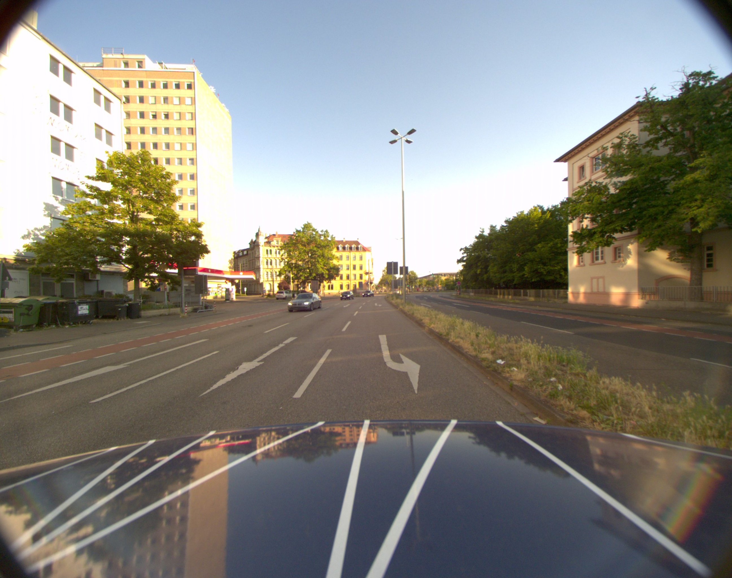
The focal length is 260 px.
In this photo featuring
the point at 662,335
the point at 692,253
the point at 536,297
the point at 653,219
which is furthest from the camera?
the point at 536,297

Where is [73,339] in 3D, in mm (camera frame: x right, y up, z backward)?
(-12451, -1993, -10884)

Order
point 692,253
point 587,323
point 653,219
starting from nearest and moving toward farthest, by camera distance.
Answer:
point 587,323
point 653,219
point 692,253

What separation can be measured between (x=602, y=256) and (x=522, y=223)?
40.6ft

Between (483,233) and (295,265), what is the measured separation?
3776cm

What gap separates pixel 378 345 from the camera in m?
7.64

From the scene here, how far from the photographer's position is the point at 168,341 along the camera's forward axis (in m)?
9.49

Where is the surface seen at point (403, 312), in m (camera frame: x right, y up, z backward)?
(2.23, -1.30, -15.89)

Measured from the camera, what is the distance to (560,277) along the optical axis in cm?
2630

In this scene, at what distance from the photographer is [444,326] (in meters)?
9.43

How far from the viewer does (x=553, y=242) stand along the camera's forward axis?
27.3m

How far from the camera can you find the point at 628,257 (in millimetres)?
17152

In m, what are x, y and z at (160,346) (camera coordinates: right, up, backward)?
(-6.86, -1.82, -8.52)

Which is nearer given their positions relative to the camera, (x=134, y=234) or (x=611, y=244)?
(x=134, y=234)

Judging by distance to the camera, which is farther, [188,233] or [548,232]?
[548,232]

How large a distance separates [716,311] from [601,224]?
6.73m

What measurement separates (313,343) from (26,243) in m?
21.5

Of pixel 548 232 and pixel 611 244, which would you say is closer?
pixel 611 244

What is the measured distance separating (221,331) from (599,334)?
1490 centimetres

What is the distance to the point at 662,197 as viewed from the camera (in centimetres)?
1430

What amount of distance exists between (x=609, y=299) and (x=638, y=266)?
3.01m

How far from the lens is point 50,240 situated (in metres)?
15.6

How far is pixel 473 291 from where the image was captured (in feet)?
175
